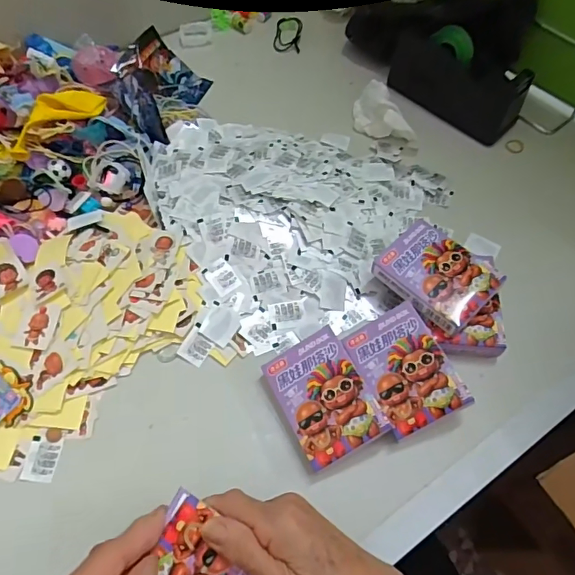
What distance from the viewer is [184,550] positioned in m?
0.279

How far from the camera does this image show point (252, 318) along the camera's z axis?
1.357 feet

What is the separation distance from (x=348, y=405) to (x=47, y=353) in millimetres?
245

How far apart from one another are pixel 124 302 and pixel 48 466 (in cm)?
13.9

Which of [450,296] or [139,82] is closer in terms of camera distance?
[450,296]

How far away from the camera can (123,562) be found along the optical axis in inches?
9.70

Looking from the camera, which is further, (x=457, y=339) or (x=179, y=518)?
(x=457, y=339)

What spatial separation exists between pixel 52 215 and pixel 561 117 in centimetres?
57.2

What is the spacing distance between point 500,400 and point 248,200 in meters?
0.284

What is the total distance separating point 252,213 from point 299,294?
88mm

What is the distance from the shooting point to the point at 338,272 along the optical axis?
16.94 inches

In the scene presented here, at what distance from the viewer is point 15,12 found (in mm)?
683

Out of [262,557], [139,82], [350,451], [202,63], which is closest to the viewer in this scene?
[262,557]

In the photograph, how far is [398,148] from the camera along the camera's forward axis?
0.519m

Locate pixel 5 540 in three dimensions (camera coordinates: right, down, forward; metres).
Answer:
(-0.200, 0.179, 0.331)

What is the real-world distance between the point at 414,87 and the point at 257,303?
12.82 inches

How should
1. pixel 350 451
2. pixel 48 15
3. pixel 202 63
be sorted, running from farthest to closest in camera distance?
1. pixel 48 15
2. pixel 202 63
3. pixel 350 451

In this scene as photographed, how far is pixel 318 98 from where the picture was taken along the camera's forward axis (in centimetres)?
57.2

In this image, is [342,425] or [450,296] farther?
[450,296]

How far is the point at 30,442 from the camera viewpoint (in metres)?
0.362

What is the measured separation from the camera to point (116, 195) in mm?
467

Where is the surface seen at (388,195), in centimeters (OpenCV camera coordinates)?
(10.4, -9.5, 48.2)

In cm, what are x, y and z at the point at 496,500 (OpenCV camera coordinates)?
(32.4, 33.0, 72.4)
